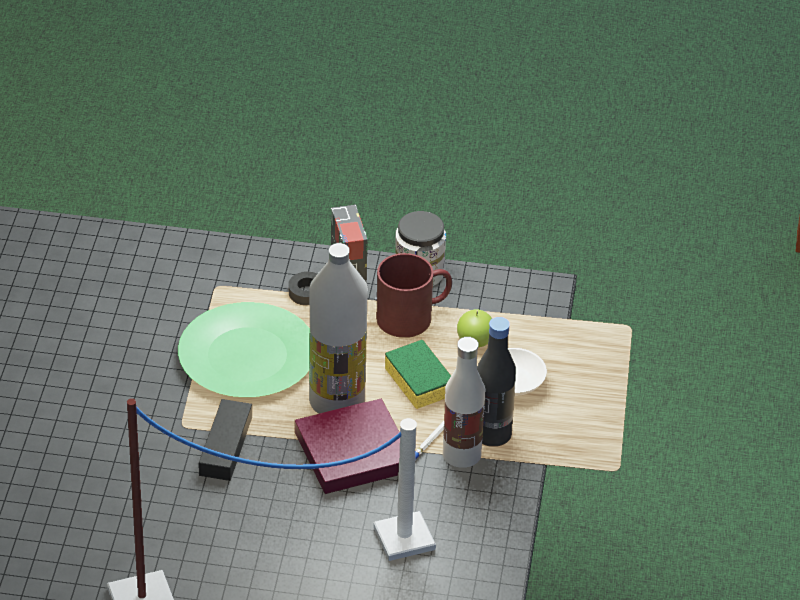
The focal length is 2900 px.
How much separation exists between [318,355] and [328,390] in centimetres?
6.8

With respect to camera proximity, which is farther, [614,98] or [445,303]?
[614,98]

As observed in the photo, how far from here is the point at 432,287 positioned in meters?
4.604

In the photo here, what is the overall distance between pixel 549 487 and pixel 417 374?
0.916 m

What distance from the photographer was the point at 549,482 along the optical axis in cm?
537.6

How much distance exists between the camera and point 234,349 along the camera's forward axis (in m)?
4.593

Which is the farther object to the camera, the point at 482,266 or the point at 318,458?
the point at 482,266

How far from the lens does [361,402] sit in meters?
4.496

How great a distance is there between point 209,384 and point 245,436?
11.8cm

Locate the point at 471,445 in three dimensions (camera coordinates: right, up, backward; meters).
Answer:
(0.108, -0.220, -4.390)

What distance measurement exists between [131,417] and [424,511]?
59.7 cm

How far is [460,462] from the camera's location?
4.411 metres

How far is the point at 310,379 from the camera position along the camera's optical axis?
4473 millimetres

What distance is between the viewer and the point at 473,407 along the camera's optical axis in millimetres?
4335

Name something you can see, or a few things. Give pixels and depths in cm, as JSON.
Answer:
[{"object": "block", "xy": [226, 439], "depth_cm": 440.9}, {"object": "mug", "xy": [407, 294], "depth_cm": 456.4}]

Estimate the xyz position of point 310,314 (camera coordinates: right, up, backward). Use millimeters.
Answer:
(-135, -22, -4382)

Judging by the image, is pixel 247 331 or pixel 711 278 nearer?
pixel 247 331

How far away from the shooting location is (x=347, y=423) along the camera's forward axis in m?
4.443
